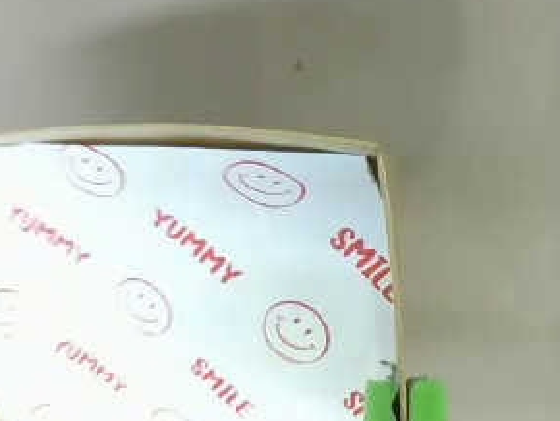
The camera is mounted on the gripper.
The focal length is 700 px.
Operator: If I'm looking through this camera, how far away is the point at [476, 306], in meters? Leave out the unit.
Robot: 0.282
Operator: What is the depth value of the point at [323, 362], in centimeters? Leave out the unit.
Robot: 16.0
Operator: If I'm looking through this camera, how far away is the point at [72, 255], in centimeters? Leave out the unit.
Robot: 17.4
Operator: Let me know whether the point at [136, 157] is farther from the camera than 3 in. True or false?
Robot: True
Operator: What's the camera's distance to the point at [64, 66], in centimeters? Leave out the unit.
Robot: 27.6
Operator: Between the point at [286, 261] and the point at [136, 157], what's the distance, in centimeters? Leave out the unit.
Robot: 4.1
